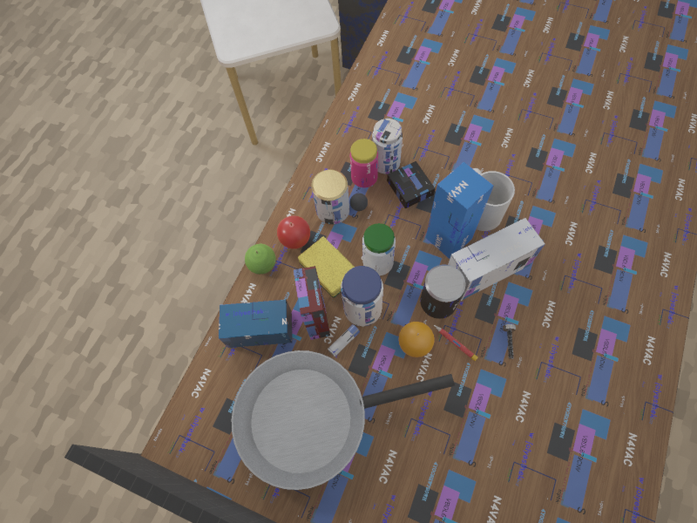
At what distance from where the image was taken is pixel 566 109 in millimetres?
1217

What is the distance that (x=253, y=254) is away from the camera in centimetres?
102.9

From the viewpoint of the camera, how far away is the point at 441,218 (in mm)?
975

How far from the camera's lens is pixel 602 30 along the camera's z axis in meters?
1.314

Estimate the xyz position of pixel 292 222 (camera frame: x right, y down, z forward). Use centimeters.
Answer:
(-11.6, -8.0, 104.8)

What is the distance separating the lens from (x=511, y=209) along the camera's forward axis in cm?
111.3

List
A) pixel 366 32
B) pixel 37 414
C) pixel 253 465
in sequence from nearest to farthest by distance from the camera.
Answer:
pixel 253 465
pixel 37 414
pixel 366 32

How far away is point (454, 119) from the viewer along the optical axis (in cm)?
121.8

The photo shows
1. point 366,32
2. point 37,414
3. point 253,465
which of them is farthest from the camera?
point 366,32

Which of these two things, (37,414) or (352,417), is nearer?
(352,417)

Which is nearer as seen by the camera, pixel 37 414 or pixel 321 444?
pixel 321 444

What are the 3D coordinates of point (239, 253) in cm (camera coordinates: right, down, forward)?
(-41.7, -3.2, 193.4)

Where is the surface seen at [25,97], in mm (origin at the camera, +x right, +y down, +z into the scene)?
(-1461, -743, 2295)

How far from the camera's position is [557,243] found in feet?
3.529

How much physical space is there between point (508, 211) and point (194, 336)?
1.197 m

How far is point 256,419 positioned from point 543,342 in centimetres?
57.1

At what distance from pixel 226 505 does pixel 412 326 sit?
17.32 inches

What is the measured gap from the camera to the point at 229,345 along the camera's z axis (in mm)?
997

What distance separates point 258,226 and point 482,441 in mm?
1298

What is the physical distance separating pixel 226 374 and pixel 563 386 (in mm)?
645

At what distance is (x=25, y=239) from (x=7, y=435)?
0.745 meters

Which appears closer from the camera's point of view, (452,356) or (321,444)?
(321,444)

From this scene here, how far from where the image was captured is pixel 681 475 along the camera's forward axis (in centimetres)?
156.4
